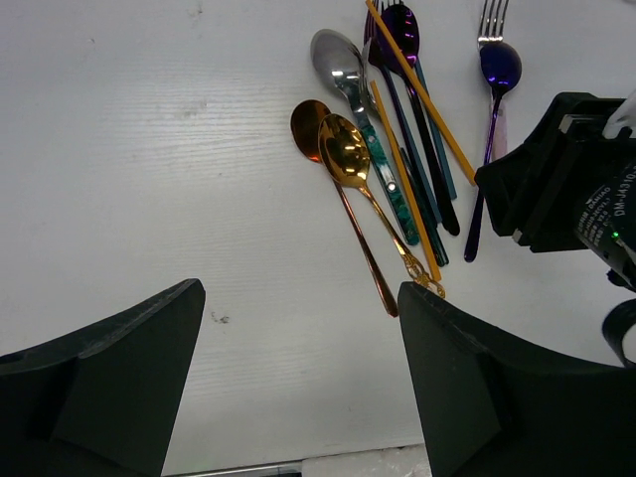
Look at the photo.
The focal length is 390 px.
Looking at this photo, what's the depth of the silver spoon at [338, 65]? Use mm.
Approx. 341 mm.

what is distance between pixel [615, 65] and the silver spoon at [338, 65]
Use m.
Approx. 0.271 m.

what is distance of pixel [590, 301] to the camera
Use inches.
Approx. 14.7 in.

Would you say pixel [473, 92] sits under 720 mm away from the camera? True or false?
True.

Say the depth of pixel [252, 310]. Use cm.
Approx. 34.9 cm.

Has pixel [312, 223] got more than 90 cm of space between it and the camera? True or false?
False.

